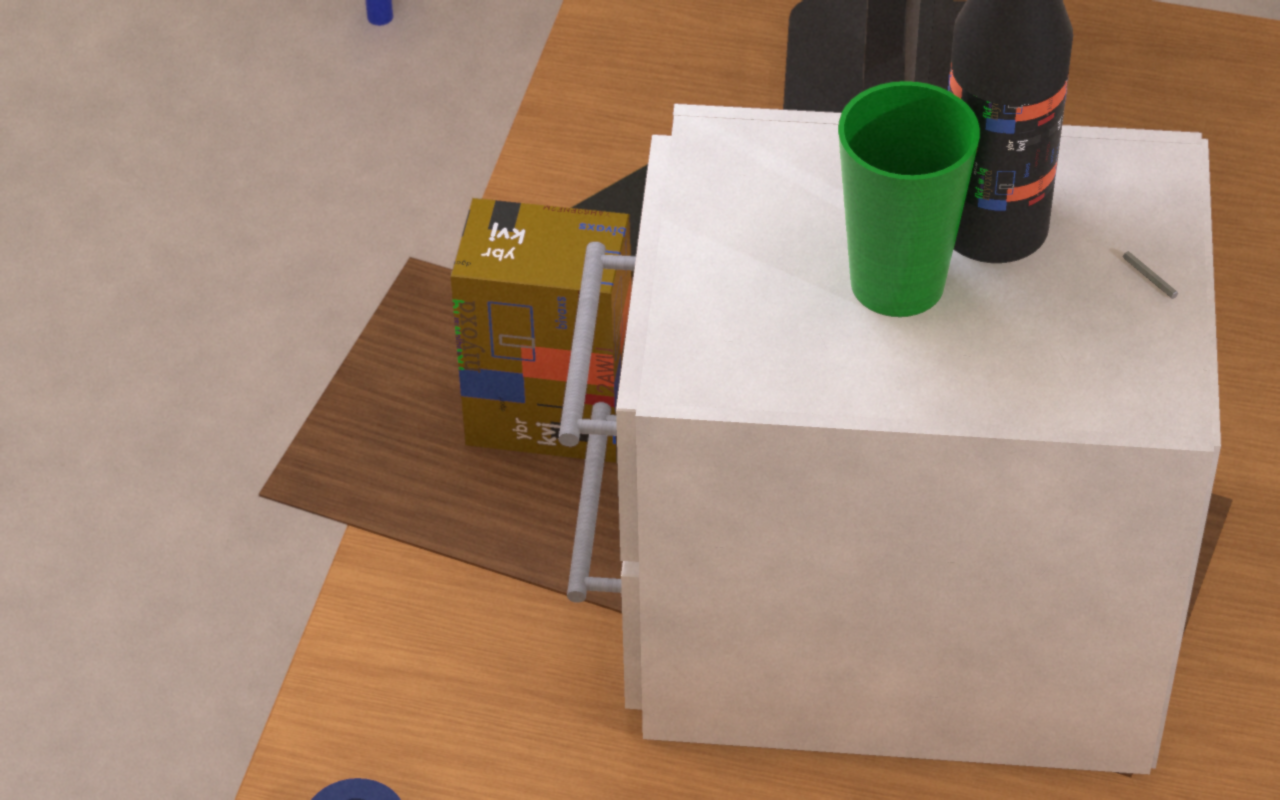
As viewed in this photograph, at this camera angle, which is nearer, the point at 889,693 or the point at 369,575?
the point at 889,693

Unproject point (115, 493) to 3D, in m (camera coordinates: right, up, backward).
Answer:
(-0.484, -0.086, -2.788)

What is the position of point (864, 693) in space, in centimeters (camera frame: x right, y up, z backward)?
(12.7, -16.5, -170.3)

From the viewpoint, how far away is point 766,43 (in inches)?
84.81

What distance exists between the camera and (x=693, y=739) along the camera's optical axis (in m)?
1.753

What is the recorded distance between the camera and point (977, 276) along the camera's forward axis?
1603 mm

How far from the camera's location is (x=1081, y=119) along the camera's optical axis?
6.884 ft

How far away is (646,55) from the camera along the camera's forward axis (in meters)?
2.148

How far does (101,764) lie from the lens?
2590 millimetres

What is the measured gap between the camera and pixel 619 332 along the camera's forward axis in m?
1.837

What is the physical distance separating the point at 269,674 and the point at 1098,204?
3.983 feet

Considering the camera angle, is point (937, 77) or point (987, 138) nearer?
point (987, 138)

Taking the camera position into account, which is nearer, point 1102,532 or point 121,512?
point 1102,532

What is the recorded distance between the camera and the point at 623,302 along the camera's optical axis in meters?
1.840

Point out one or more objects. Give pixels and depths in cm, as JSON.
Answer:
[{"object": "cup", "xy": [904, 209], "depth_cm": 151.3}, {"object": "box", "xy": [534, 322], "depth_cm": 180.8}]

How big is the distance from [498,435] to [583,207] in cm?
21.2

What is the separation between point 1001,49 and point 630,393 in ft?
0.852

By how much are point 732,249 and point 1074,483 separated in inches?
8.81
